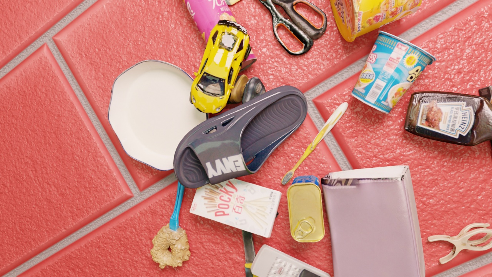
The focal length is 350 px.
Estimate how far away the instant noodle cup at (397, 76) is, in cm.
57.5
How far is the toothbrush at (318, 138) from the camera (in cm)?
64.5
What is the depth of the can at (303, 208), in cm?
62.6
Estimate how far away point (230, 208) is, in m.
0.639
